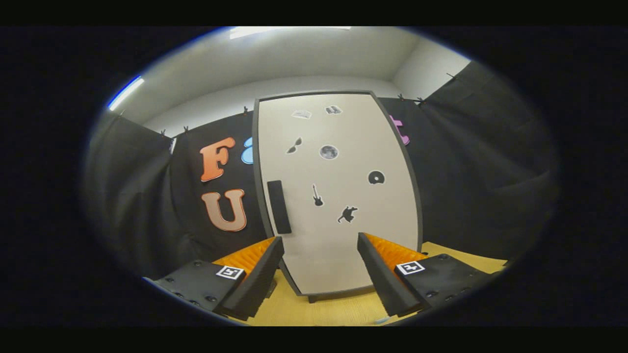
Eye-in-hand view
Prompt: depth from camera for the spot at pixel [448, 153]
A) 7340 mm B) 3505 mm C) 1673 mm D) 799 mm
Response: D)

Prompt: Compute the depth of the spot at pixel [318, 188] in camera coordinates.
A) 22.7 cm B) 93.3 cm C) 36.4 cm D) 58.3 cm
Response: C)

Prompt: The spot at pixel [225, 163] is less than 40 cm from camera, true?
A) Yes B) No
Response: B)

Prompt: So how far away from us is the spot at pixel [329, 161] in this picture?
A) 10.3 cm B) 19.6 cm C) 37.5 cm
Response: C)

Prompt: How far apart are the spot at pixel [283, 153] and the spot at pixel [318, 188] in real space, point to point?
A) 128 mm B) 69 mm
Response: A)

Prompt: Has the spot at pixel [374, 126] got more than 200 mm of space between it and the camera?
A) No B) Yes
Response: B)

